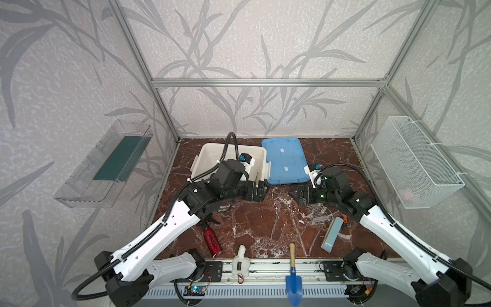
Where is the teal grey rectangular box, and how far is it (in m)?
(327, 243), 0.780 m
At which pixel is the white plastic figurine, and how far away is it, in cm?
(241, 264), 73.7 cm
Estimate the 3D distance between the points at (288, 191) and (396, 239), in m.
0.360
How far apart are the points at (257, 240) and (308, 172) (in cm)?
38.8
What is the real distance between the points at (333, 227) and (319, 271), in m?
0.185
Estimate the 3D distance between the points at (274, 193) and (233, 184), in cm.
51.5
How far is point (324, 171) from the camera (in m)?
0.619
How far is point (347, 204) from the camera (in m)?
0.543
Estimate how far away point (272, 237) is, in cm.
84.3
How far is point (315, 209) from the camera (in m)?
0.917
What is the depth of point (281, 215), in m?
0.909
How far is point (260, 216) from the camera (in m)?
0.905
